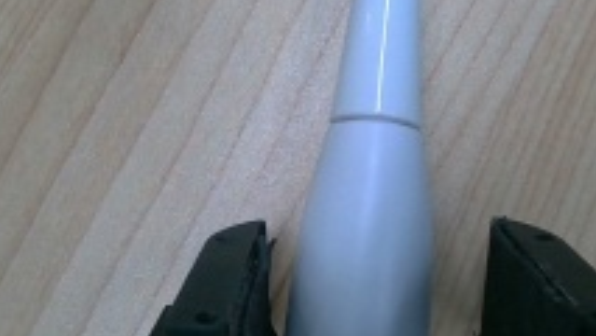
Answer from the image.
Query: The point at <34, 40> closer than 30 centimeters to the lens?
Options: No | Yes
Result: Yes
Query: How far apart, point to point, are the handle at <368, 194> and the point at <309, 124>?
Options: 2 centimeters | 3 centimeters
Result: 3 centimeters
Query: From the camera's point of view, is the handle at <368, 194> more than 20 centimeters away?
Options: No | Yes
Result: No
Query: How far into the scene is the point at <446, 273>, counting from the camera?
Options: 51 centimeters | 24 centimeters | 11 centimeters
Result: 11 centimeters
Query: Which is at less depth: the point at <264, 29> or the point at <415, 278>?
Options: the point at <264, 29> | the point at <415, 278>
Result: the point at <415, 278>
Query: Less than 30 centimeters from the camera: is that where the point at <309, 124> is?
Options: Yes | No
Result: Yes
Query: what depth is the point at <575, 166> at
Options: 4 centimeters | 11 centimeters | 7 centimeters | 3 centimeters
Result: 11 centimeters
